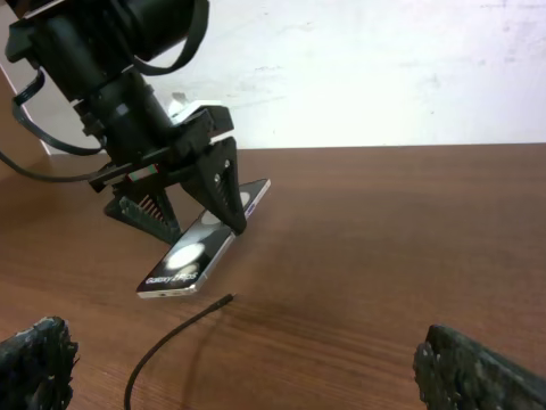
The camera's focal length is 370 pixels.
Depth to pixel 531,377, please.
2.7 inches.
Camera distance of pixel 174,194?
Approximately 20.7 inches.
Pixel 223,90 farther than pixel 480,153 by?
About 5.8 inches.
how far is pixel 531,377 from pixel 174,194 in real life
Straight line: 19.5 inches.
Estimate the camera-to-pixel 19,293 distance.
I'd estimate 17.2 inches.
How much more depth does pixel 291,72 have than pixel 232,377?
12.9 inches, approximately.
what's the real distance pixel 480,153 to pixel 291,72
That's roughly 12.2 inches.
